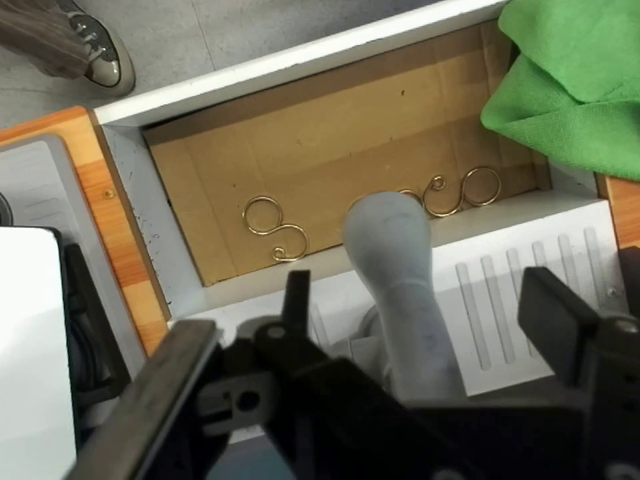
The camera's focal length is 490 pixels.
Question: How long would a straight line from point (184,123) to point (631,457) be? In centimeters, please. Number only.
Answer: 41.3

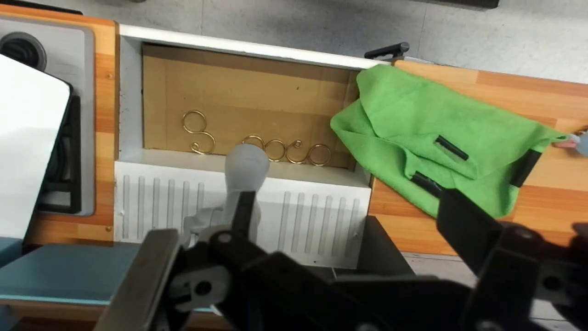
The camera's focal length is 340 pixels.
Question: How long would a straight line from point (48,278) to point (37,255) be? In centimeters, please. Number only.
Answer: 5.2

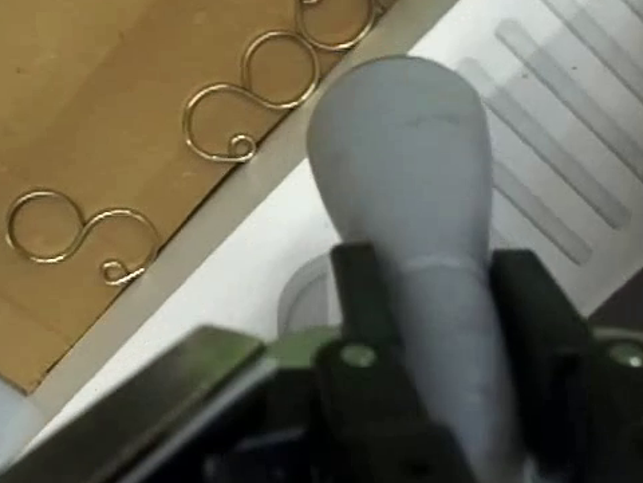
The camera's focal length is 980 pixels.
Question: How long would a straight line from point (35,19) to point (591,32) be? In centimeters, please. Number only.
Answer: 23.4

